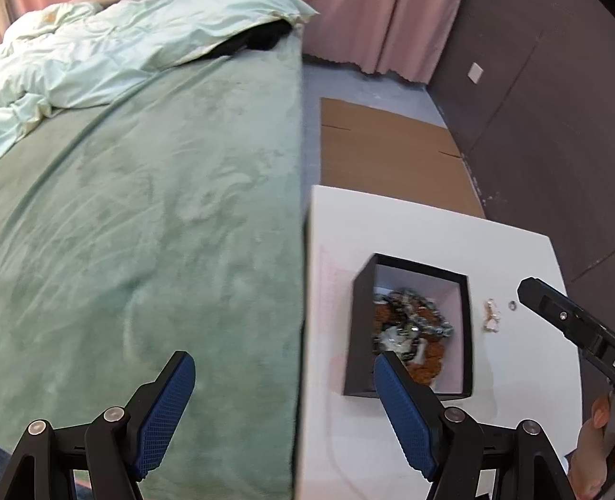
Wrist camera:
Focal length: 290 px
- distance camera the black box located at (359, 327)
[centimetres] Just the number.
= 23.9
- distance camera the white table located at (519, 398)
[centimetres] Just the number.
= 25.2
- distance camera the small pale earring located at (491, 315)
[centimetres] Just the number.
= 30.2
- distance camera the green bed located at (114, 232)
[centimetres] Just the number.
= 27.4
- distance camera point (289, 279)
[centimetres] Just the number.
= 28.8
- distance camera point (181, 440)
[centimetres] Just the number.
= 19.0
